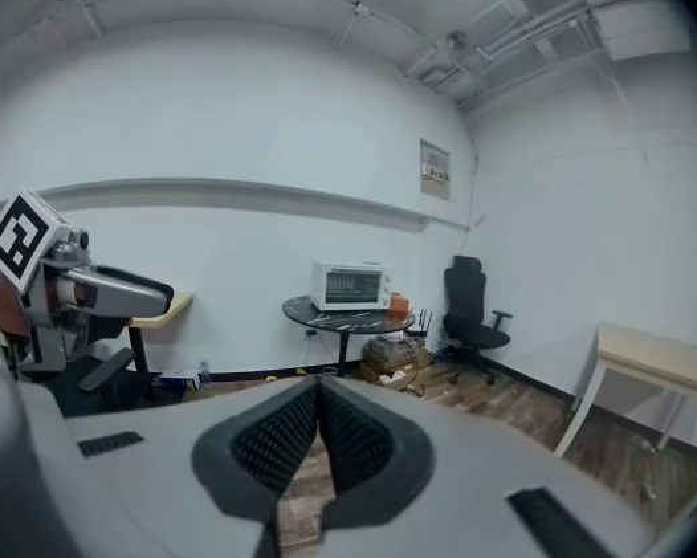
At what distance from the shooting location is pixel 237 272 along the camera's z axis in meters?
1.25

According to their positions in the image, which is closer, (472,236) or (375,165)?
(375,165)

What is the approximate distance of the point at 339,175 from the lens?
1339mm

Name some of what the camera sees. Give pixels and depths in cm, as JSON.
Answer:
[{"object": "oven", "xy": [353, 286], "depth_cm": 107.1}]

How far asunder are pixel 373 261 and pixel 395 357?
2.710 ft

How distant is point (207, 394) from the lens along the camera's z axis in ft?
3.63

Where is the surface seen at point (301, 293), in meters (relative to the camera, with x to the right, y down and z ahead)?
(-0.354, 0.112, 1.476)

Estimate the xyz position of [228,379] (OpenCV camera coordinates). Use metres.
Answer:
(-0.923, 0.802, 1.301)

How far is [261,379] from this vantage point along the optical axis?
141.9 cm

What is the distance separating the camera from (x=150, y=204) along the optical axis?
3.004 feet

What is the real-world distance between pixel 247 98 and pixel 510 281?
8.981 feet

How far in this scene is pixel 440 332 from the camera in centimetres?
211.9

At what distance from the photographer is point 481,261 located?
204.3cm

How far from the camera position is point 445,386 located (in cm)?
157.9

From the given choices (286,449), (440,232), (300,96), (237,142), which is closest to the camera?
(286,449)

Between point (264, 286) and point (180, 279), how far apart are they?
1.957ft

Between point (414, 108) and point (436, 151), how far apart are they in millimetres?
492

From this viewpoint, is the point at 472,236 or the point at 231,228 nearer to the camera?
the point at 231,228
